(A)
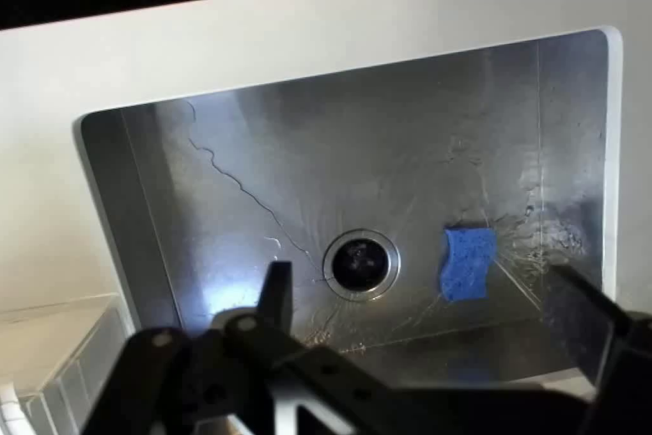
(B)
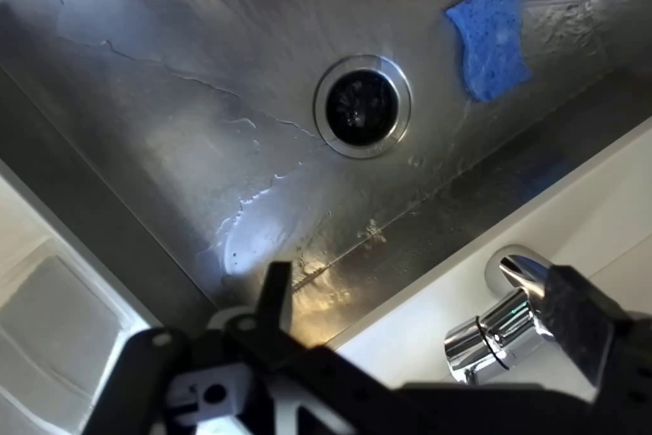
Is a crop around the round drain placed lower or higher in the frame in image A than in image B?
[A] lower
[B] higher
[A]
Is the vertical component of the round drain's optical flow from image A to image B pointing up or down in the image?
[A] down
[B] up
[B]
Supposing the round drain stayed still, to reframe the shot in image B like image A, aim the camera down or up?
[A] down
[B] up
[B]
